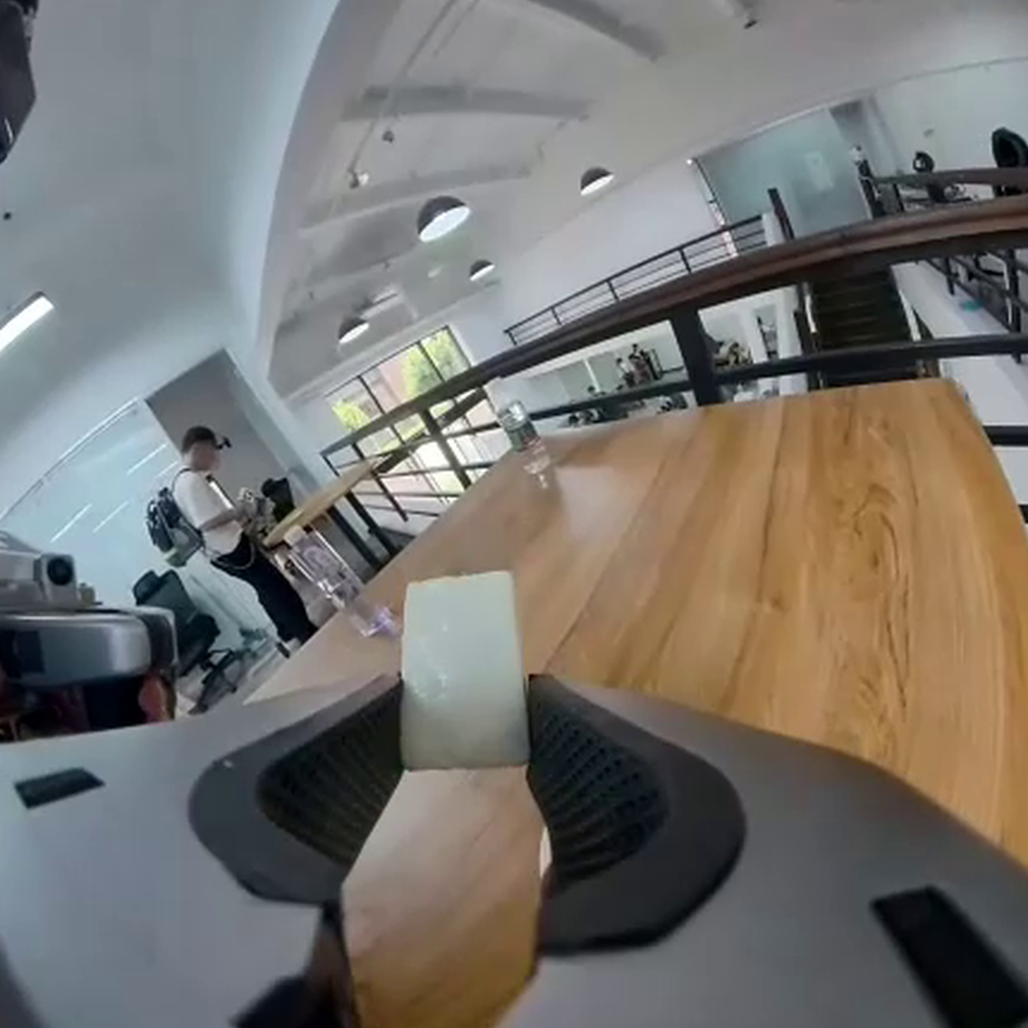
- Do you know how wide the food block at (467,672) is?
(a) 2.1 cm (b) 3.7 cm
- (b)
- what depth is the food block at (467,672) at
(a) 7.1 cm (b) 10.1 cm
- (b)
